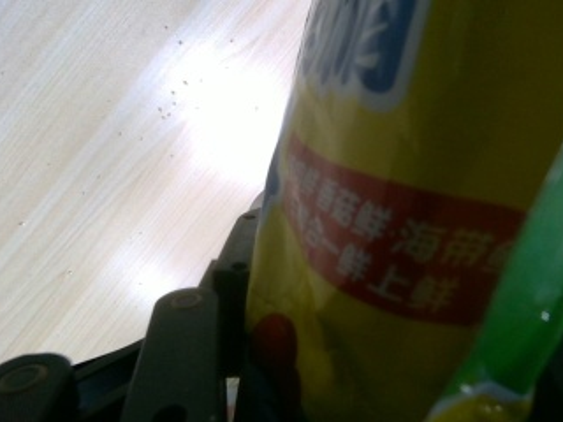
Measured from the camera, the bag at pixel (x=428, y=201) is 4.8 cm away.
Pixel (x=132, y=211) and the bag at pixel (x=428, y=201) sit about 31.0 cm from each other.
From where the picture was taken, pixel (x=132, y=211) is about 32.3 cm away.
